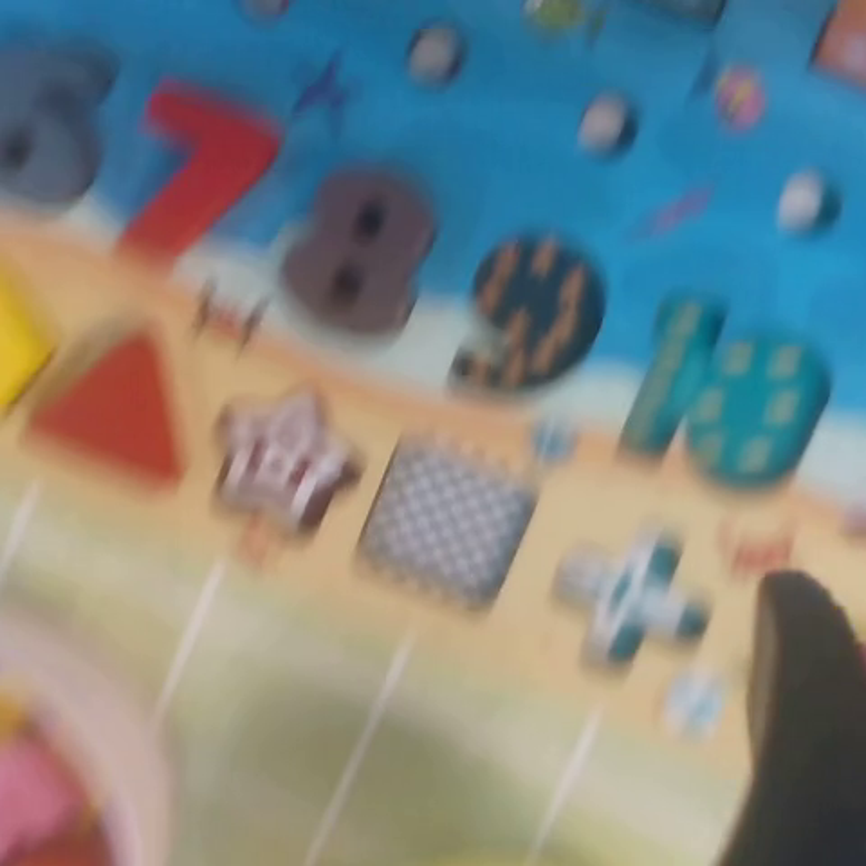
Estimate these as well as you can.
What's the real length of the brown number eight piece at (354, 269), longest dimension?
3.6 cm.
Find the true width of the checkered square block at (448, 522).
3.4 cm.
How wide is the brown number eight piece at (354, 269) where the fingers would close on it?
2.5 cm.
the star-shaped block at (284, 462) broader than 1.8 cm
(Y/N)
Y.
